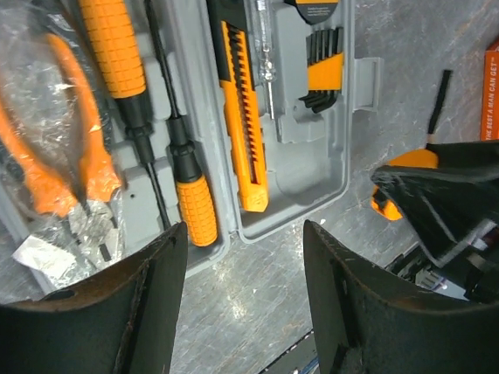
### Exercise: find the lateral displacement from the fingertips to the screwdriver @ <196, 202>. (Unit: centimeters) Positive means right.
-3.3

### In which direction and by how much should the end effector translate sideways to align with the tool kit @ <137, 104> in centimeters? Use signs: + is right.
-5.9

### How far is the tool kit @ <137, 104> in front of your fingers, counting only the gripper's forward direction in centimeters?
7.4

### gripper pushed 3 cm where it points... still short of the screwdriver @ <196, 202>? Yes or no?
yes

